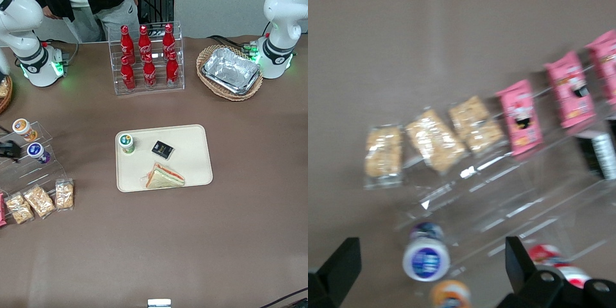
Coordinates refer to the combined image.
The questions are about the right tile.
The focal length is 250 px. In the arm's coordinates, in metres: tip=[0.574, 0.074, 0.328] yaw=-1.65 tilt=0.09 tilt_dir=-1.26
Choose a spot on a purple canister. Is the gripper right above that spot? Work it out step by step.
Purple canister: at (426, 260)
Spot straight below the gripper: (432, 168)
Error right in the image ~ -0.012 m
Error up in the image ~ -0.105 m
Image right, in the arm's axes = (cos(yaw), sin(yaw)) = (cos(-1.65), sin(-1.65)) = (-0.079, -0.997)
Image up, in the arm's axes = (-sin(yaw), cos(yaw)) = (0.997, -0.079)
Move = error right * image right + error up * image up = -0.012 * (-0.079, -0.997) + (-0.105) * (0.997, -0.079) = (-0.104, 0.020) m
Goal = tip + move = (0.574, 0.074) + (-0.104, 0.020) = (0.470, 0.094) m
Length of the move = sqrt((-0.104)**2 + 0.020**2) = 0.106 m
Lined up (within 0.02 m)? 0.106 >= 0.02, so no
